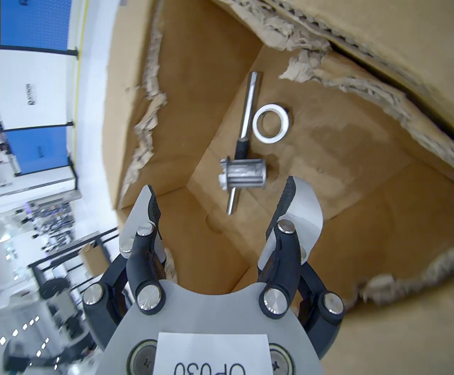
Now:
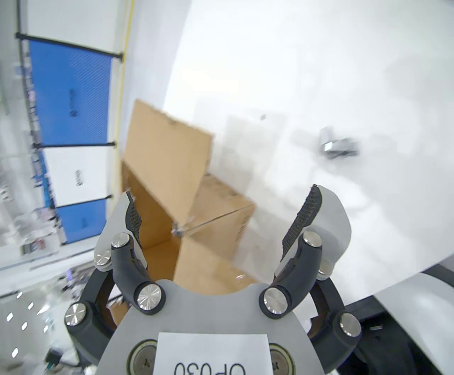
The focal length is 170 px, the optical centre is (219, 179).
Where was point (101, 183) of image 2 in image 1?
[59, 105]
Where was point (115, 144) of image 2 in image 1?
[77, 53]
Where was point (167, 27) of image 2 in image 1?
out of view
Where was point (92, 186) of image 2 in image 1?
[49, 108]
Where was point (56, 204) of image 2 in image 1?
[5, 127]
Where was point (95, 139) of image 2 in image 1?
[52, 43]
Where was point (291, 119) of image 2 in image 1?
out of view
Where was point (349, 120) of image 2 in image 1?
out of view
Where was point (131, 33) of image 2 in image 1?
out of view
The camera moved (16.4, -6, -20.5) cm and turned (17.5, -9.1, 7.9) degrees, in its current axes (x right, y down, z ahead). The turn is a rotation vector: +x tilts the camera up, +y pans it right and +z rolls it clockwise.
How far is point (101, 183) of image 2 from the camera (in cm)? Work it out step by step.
Same point in image 1: (59, 105)
Lens distortion: too large to triangulate
Estimated depth ≈ 339.1 cm
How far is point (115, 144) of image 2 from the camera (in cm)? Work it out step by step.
Same point in image 1: (77, 53)
Lens distortion: too large to triangulate
Estimated depth ≈ 303.4 cm
